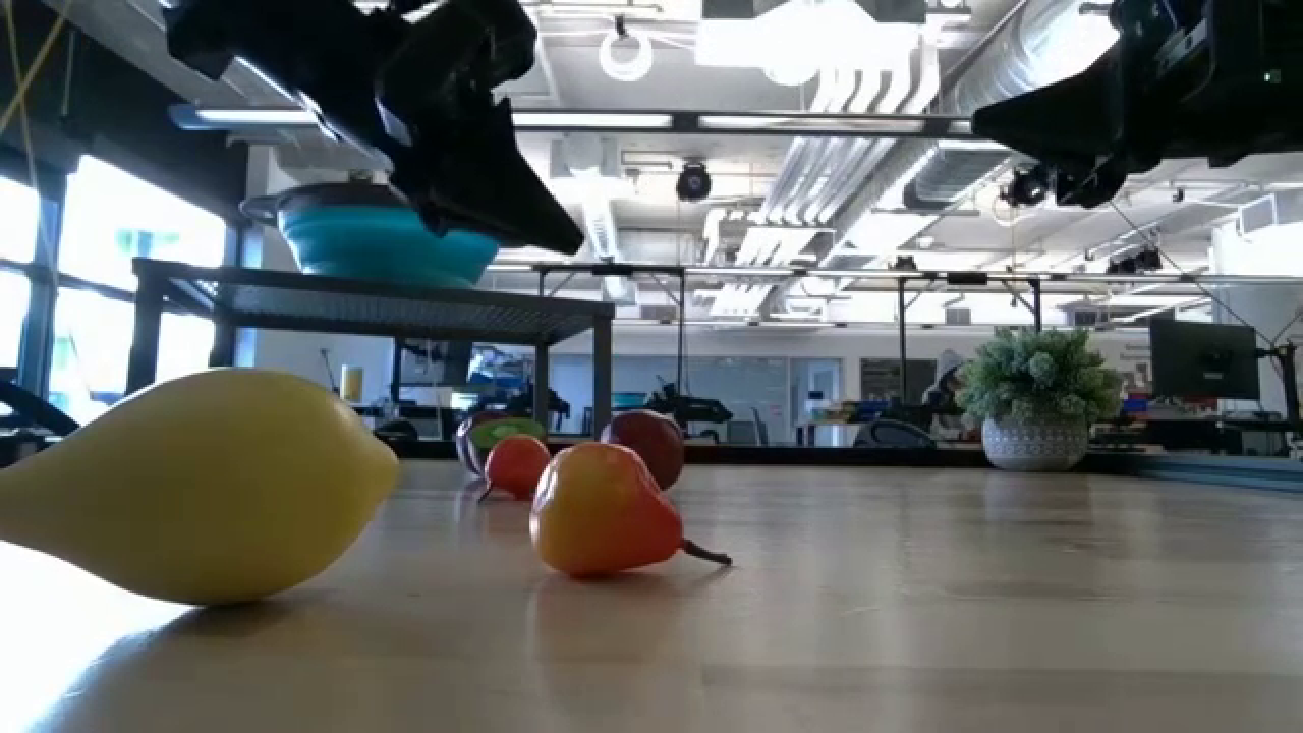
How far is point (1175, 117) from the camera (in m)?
0.34
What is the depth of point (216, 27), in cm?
31.7
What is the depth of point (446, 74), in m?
0.26
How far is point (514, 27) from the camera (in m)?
0.34
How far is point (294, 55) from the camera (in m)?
0.31
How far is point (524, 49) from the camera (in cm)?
36.6
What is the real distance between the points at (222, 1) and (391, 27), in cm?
7.3
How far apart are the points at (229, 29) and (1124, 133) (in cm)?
45.4
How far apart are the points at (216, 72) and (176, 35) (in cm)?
3.0
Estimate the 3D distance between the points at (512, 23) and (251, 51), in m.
0.12
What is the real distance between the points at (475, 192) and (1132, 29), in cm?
40.0
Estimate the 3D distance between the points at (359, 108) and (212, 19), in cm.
7.9
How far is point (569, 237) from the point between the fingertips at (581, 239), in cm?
1.1
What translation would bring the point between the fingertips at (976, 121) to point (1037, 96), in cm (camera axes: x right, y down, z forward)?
2.6, -0.7, -1.8
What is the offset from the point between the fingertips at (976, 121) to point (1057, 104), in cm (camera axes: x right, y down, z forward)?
3.6, -0.1, -2.2
